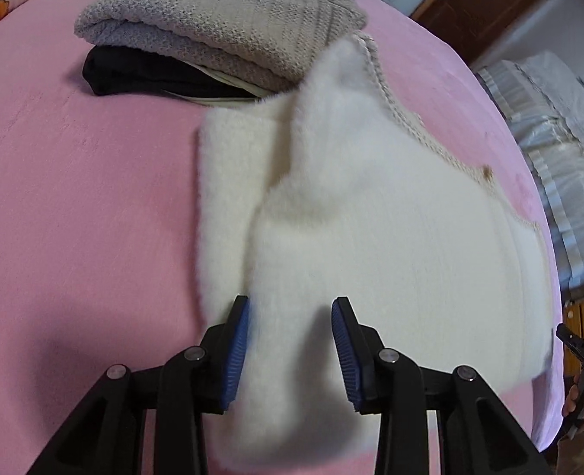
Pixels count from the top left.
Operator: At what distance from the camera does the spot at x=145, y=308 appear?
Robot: 11.5 cm
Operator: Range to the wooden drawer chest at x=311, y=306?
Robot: wooden drawer chest not visible
